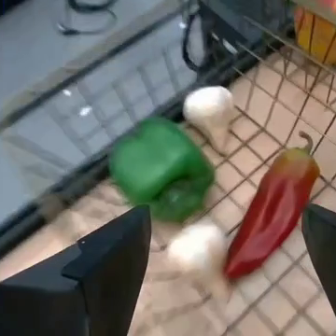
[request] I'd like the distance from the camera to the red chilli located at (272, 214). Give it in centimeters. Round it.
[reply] Approximately 24 centimetres.
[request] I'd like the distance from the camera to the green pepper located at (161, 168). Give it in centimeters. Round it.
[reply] Approximately 23 centimetres.
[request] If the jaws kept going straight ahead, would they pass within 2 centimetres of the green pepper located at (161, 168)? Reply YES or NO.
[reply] NO.
